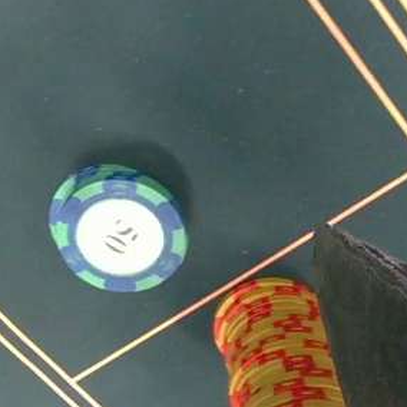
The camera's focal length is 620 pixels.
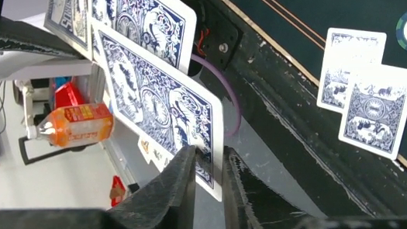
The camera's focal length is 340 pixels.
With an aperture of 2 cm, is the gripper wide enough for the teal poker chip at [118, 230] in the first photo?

no

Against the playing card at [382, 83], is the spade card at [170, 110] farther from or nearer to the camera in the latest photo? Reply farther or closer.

closer

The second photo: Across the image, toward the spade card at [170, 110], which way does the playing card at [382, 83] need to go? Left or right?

left

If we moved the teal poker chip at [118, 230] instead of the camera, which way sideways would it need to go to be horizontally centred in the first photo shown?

right

